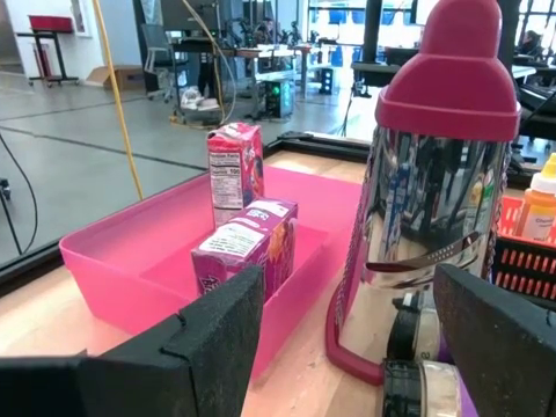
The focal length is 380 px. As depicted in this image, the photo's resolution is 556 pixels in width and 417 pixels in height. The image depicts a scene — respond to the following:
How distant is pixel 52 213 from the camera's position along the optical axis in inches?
91.72

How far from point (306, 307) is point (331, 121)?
3.78m

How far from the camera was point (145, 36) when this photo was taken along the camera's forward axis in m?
4.98

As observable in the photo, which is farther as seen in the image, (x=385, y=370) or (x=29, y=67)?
(x=29, y=67)

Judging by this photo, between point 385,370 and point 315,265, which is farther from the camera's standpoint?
point 315,265

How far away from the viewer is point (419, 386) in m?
0.21

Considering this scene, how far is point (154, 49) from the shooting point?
5.03 meters

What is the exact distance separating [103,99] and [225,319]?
5.83 meters

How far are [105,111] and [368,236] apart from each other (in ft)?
16.18

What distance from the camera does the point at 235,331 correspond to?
0.265 ft

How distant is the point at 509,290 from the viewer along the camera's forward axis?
0.34m

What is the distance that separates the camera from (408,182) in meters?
0.21

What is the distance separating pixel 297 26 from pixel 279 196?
4557 mm

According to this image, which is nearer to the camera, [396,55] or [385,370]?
[385,370]

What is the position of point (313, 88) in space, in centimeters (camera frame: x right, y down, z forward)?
(47.5, -158.0, 494.3)

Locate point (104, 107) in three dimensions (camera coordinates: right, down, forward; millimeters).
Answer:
(-2090, -1231, 4761)

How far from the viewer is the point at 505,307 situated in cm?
7.2

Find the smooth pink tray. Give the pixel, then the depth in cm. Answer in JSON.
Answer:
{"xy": [137, 246], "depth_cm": 37.7}
